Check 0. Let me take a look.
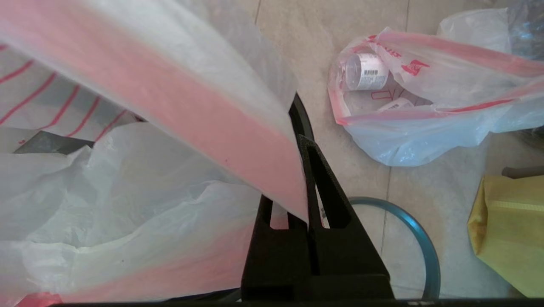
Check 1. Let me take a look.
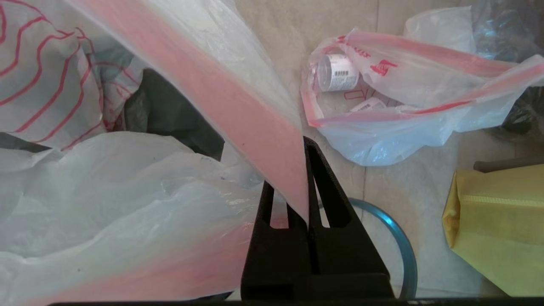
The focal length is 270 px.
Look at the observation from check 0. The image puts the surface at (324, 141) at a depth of 507 mm.
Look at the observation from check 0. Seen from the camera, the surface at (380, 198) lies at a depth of 495 mm.
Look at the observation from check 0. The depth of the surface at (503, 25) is 422 mm.
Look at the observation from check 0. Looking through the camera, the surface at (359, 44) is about 470 mm away.
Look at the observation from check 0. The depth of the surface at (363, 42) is 467 mm.
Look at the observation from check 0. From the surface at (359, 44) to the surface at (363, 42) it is 7 mm.
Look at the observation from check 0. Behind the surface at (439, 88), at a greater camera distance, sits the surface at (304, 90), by 140 mm.
